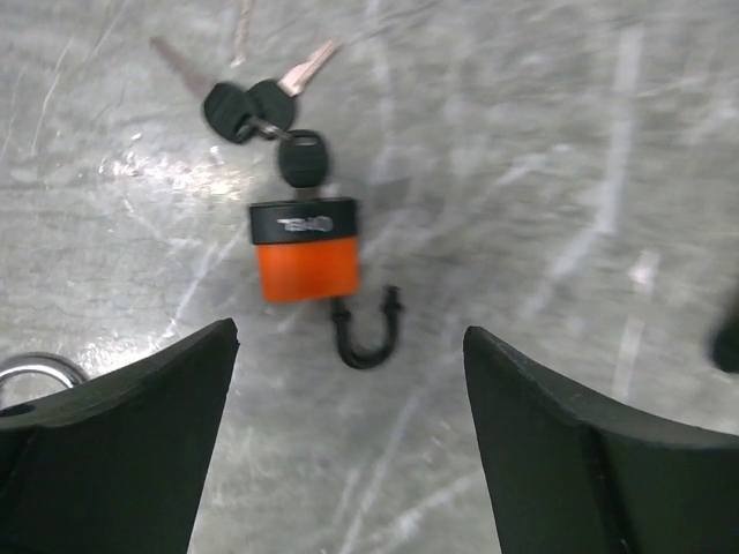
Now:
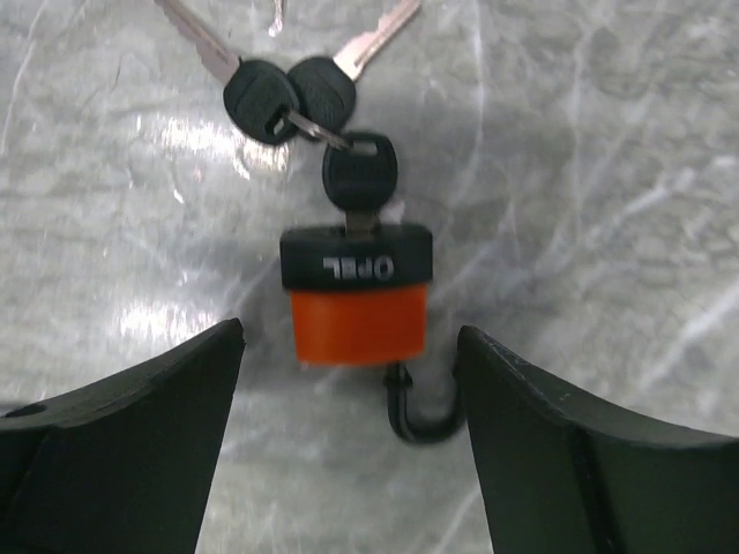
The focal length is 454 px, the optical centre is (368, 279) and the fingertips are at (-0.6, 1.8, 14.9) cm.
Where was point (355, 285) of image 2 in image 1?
[304, 236]
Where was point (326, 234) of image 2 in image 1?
[280, 203]
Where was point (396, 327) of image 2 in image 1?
[335, 268]
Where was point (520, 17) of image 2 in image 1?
[410, 51]
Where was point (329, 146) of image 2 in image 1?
[281, 140]
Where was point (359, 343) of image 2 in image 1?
[310, 283]
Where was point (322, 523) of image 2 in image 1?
[289, 443]
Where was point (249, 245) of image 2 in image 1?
[224, 218]
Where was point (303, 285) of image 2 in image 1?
[264, 238]
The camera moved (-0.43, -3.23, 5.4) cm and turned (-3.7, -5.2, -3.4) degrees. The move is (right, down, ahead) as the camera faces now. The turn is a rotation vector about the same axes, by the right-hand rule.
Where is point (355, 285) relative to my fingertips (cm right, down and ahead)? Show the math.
Same point in image 1: (304, 236)
Lens distortion: small
With the camera's turn undone = (304, 236) rotated by (3.7, 5.2, 3.4) degrees = (349, 204)
Shift in y = 204 − 285 = -81 px
Pixels from centre = 204 − 279 = -75 px
Depth = (focal length × move down − pixels from centre × move ahead) ÷ shift = (454 × (-3.23) − (-75) × 5.4) ÷ (-81) = (-1466.42 − (-405)) ÷ (-81) = -1061.42 ÷ (-81) = 13.1 cm
Right of the camera = (x − centre x) × depth ÷ focal length = (355 − 368) × 13.1 ÷ 454 = -0.4 cm
Down from the camera = (y − centre y) × depth ÷ focal length = (285 − 279) × 13.1 ÷ 454 = 0.2 cm
Offset = (right, down, depth) − fingertips = (-0.4, 0.2, 13.1) − (-0.6, 1.8, 14.9) = (0.2, -1.6, -1.8) cm
Between the fingers? no
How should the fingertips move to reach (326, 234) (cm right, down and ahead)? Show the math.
Same point in image 1: (280, 203)
Lens distortion: small
With the camera's turn undone = (280, 203) rotated by (3.7, 5.2, 3.4) degrees = (327, 170)
Shift in y = 170 − 234 = -64 px
Pixels from centre = 170 − 279 = -109 px
Depth = (focal length × move down − pixels from centre × move ahead) ÷ shift = (454 × (-3.23) − (-109) × 5.4) ÷ (-64) = (-1466.42 − (-588.6)) ÷ (-64) = -877.82 ÷ (-64) = 13.7 cm
Right of the camera = (x − centre x) × depth ÷ focal length = (326 − 368) × 13.7 ÷ 454 = -1.3 cm
Down from the camera = (y − centre y) × depth ÷ focal length = (234 − 279) × 13.7 ÷ 454 = -1.4 cm
Offset = (right, down, depth) − fingertips = (-1.3, -1.4, 13.7) − (-0.6, 1.8, 14.9) = (-0.7, -3.2, -1.2) cm
Between the fingers? no
